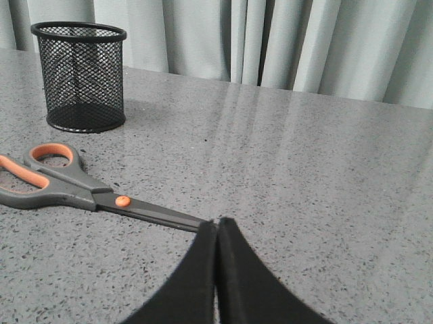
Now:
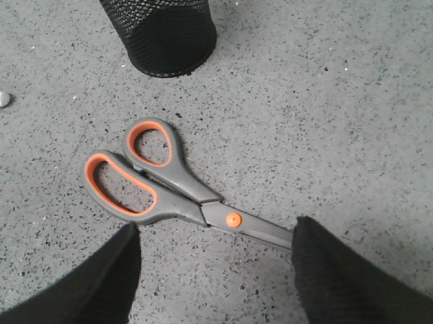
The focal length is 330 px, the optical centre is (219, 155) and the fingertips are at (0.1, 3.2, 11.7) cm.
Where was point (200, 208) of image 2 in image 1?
[91, 193]
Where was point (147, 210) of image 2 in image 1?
[34, 191]
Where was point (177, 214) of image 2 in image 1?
[66, 196]
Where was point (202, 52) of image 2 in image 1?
[112, 123]
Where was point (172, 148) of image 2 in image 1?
[73, 158]
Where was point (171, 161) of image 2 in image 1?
[70, 164]
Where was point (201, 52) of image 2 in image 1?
[111, 123]
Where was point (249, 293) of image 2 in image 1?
[129, 254]
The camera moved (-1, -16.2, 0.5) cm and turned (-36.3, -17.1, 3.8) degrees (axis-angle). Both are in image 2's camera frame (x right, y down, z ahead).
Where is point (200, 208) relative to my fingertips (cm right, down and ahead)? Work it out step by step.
Same point in image 1: (91, 193)
Lens distortion: small
Without the rotation = (91, 193) rotated by (36.3, 17.1, -3.8) degrees = (185, -23)
Disparity in y = -23 - 208 = -231 px
Pixels from centre = -23 - 155 = -178 px
Depth = (focal length · move down - pixels from centre · move ahead) / disparity = (330 · (-16.2) - (-178) · 0.5) / (-231) = (-5346 - (-89)) / (-231) = -5257 / (-231) = 22.8 cm
Right of the camera = (x - centre x) · depth / focal length = (200 - 219) · 22.8 / 330 = -1.3 cm
Down from the camera = (y - centre y) · depth / focal length = (208 - 155) · 22.8 / 330 = 3.7 cm
From the fingertips = (right, down, depth) - fingertips = (-1.3, 3.7, 22.8) - (0.1, 3.2, 11.7) = (-1.4, 0.5, 11.1) cm
Would closing now pinch that exact spot? no
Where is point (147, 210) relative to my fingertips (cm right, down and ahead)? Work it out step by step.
Same point in image 1: (34, 191)
Lens distortion: small
Without the rotation = (34, 191) rotated by (36.3, 17.1, -3.8) degrees = (131, -18)
Disparity in y = -18 - 210 = -228 px
Pixels from centre = -18 - 155 = -173 px
Depth = (focal length · move down - pixels from centre · move ahead) / disparity = (330 · (-16.2) - (-173) · 0.5) / (-228) = (-5346 - (-86.5)) / (-228) = -5259.5 / (-228) = 23.1 cm
Right of the camera = (x - centre x) · depth / focal length = (147 - 219) · 23.1 / 330 = -5.0 cm
Down from the camera = (y - centre y) · depth / focal length = (210 - 155) · 23.1 / 330 = 3.9 cm
From the fingertips = (right, down, depth) - fingertips = (-5.0, 3.9, 23.1) - (0.1, 3.2, 11.7) = (-5.1, 0.7, 11.4) cm
Would closing now pinch that exact spot? no
